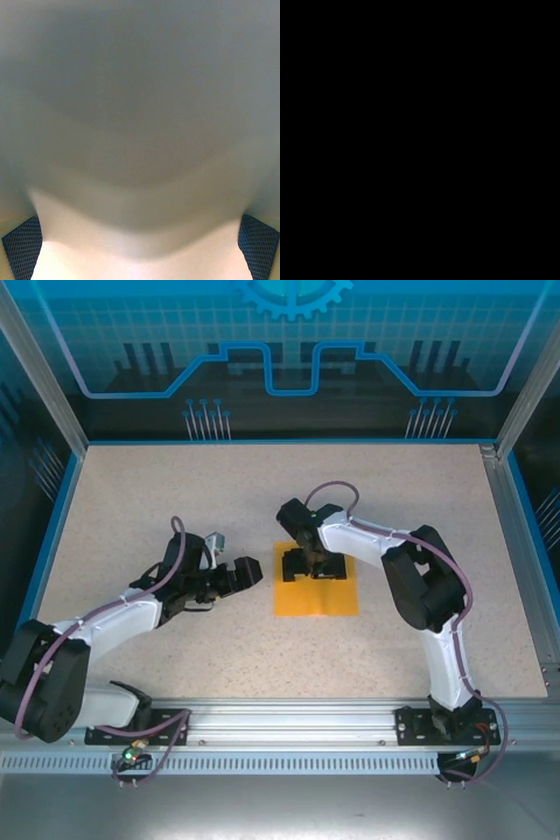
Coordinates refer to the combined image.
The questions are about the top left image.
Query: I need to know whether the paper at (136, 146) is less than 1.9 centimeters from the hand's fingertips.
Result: No
